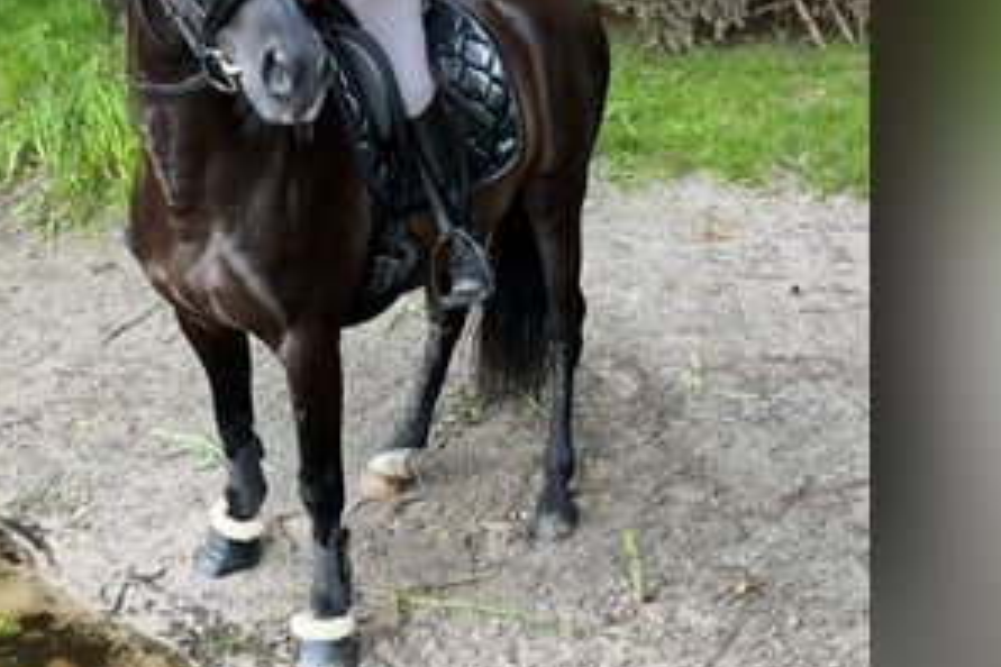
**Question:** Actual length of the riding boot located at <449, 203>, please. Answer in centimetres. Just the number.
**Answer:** 44.6

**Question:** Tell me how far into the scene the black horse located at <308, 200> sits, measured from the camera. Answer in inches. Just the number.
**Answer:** 128.1

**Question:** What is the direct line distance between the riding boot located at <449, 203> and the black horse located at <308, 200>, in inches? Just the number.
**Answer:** 16.4

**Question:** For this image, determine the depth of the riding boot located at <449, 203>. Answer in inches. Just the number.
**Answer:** 139.3

